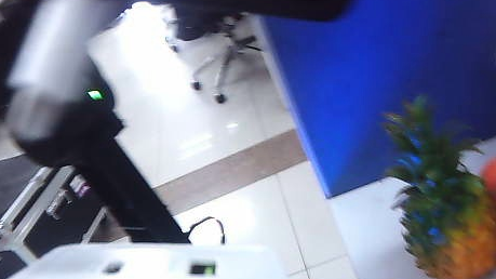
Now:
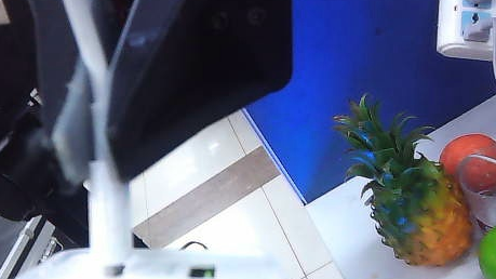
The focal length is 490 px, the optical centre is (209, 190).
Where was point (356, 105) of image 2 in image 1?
[409, 105]
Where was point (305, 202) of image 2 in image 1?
[328, 196]
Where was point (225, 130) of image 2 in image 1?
[246, 112]
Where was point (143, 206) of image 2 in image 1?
[153, 173]
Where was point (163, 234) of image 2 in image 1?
[170, 205]
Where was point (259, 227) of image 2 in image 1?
[267, 214]
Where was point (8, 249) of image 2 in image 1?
[16, 193]
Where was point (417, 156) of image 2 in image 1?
[460, 168]
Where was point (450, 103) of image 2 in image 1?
out of view
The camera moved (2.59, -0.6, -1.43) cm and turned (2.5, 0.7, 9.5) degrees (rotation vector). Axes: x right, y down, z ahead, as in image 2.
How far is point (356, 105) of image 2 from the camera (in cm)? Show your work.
Match in image 1: (409, 105)
Lens distortion: small
With the camera's turn undone = (409, 105) rotated by (-2.5, -0.7, -9.5) degrees = (386, 96)
Parallax in x = 386 − 356 = 30 px
Pixels from centre = 386 − 209 = 177 px
Depth = (focal length × move right − pixels from centre × move ahead) / parallax = (490 × 2.59 − 177 × (-1.43)) / 30 = (1269.1 − (-253.11)) / 30 = 1522.21 / 30 = 50.7 cm
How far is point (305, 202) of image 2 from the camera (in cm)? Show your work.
Match in image 1: (328, 196)
Lens distortion: small
With the camera's turn undone = (328, 196) rotated by (-2.5, -0.7, -9.5) degrees = (323, 198)
Parallax in x = 323 − 305 = 18 px
Pixels from centre = 323 − 209 = 114 px
Depth = (focal length × move right − pixels from centre × move ahead) / parallax = (490 × 2.59 − 114 × (-1.43)) / 18 = (1269.1 − (-163.02)) / 18 = 1432.12 / 18 = 79.6 cm
